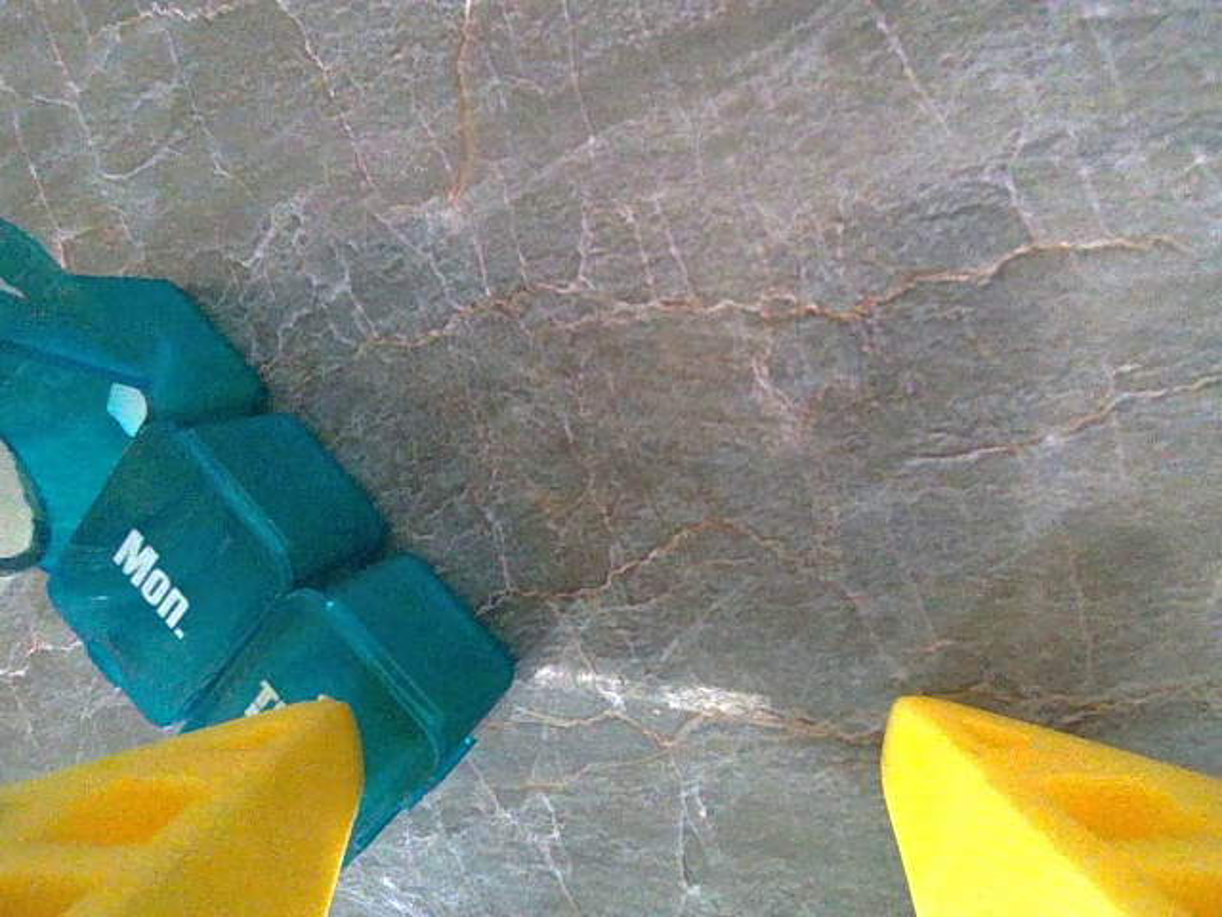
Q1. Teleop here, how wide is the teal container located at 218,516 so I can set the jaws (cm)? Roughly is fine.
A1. 3 centimetres

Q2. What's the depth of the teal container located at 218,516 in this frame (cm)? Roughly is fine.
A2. 9 centimetres

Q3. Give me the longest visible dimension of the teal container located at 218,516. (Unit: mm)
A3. 43 millimetres

